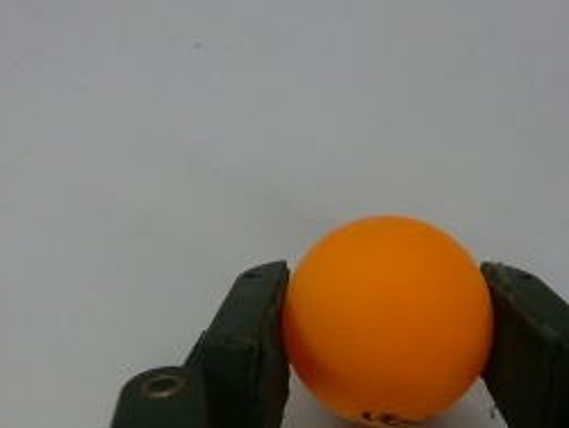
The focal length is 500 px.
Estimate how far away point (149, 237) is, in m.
0.145
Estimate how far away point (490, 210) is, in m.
0.154
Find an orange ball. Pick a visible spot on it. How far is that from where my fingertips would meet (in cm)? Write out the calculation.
Where the fingertips would meet: pixel (382, 301), depth ≈ 11.2 cm
Orange ball: pixel (388, 317), depth ≈ 7.4 cm
Forward = object depth - fingertip depth = 7.4 - 11.2 = -3.8 cm
Right of the fingertips ≈ -0.2 cm
Down from the fingertips ≈ 0.0 cm
Distance = √(forward² + right² + down²) = √((-3.8)² + (-0.2)² + 0.0²) = 3.8 cm
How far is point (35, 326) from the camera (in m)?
0.131
